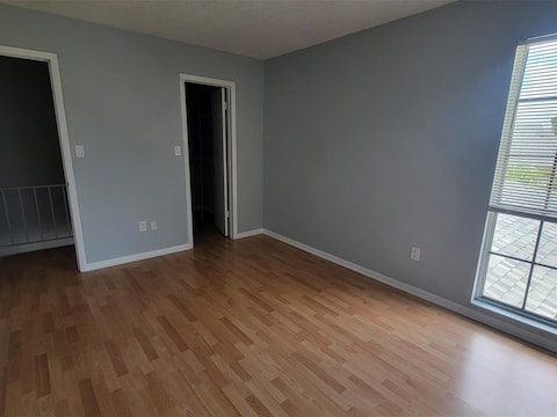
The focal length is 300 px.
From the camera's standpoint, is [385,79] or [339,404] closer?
[339,404]

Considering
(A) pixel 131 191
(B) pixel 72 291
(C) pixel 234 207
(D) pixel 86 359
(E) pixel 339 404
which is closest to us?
(E) pixel 339 404

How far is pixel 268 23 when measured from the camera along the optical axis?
9.00ft

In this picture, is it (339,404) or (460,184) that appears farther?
(460,184)

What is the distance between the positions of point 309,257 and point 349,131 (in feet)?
5.22

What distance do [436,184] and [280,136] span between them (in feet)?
7.16

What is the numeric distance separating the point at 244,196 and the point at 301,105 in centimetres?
151

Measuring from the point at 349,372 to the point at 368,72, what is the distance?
262 centimetres

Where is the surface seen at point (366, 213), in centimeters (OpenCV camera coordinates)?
(94, 5, 311)

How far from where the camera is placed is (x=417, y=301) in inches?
105

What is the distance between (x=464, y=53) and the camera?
222 cm

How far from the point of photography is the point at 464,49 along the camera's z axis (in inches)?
87.4

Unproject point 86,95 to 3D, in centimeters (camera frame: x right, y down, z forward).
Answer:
(-187, -111, 296)

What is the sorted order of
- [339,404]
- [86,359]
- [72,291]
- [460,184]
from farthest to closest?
[72,291]
[460,184]
[86,359]
[339,404]

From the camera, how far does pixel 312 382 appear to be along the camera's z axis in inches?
69.9

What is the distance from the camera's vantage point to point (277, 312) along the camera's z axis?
99.0 inches

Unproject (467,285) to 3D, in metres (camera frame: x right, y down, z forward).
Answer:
(1.58, 0.64, 2.42)

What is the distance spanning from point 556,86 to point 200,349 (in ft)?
9.72

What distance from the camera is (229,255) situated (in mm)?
3741

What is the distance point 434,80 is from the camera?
2426 mm

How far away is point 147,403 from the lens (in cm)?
164

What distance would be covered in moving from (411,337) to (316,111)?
2536 millimetres

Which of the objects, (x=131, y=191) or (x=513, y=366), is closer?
(x=513, y=366)
